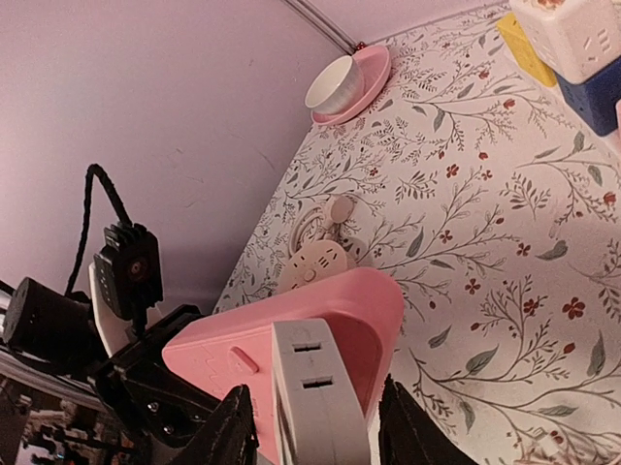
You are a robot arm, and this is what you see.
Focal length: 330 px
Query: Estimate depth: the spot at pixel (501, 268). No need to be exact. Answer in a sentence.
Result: The spot at pixel (501, 268) appears at a camera distance of 10 inches.
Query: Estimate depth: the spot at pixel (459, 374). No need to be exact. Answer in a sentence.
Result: The spot at pixel (459, 374) appears at a camera distance of 9 inches.
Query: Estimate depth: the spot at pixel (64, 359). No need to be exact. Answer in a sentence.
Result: The spot at pixel (64, 359) appears at a camera distance of 8 inches.
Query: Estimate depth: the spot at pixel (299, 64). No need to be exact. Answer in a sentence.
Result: The spot at pixel (299, 64) appears at a camera distance of 27 inches.
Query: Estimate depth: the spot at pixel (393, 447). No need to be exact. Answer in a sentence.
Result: The spot at pixel (393, 447) appears at a camera distance of 3 inches.
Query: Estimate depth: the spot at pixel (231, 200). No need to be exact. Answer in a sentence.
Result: The spot at pixel (231, 200) appears at a camera distance of 27 inches.
